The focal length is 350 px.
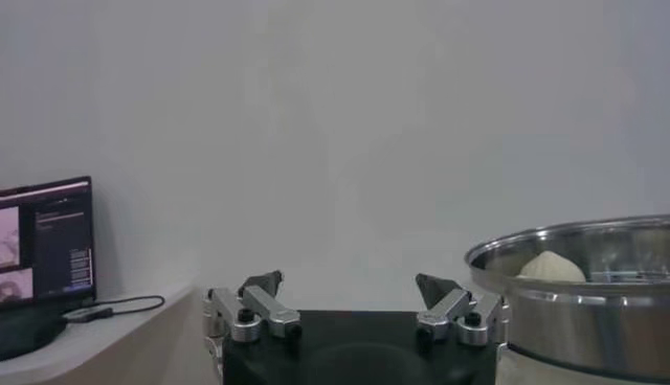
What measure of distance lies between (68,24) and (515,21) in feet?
3.04

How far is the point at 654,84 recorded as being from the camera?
0.67 meters

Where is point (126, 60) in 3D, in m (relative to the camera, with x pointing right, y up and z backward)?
(-0.443, 0.281, -0.718)

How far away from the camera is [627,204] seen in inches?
26.68

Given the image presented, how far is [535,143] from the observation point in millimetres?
676

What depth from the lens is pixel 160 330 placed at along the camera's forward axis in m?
0.71

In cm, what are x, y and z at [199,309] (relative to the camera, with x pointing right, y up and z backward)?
(-28.5, -23.9, -71.1)

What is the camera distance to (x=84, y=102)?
0.72 metres

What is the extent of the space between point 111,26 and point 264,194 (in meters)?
0.48

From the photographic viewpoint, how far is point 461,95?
681 millimetres

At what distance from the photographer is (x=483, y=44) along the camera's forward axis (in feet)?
2.23

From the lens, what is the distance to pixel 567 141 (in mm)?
674

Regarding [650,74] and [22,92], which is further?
[22,92]

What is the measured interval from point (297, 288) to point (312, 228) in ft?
0.41

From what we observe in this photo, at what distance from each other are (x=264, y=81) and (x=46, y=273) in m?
0.58

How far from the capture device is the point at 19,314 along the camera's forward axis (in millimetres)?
657

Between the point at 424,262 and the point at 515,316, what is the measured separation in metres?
0.38

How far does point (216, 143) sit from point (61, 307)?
0.42 m

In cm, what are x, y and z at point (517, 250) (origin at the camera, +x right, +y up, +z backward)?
(25.0, -7.8, -47.2)
